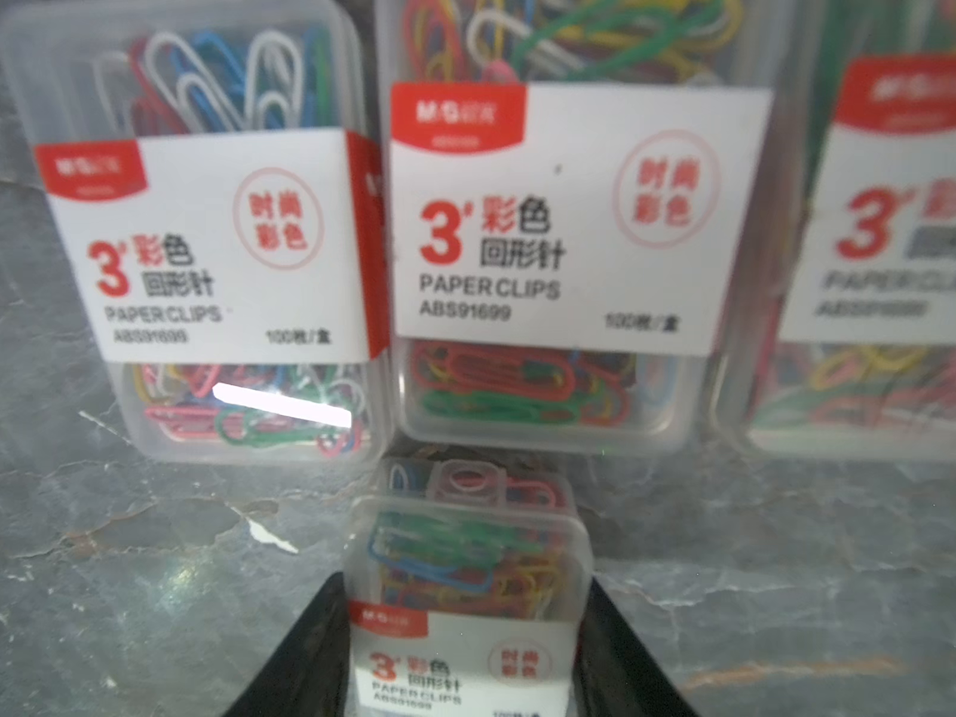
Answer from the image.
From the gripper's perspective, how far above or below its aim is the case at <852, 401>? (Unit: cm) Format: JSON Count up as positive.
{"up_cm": 5.5}
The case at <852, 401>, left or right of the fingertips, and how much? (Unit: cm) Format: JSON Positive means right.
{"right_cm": 5.9}
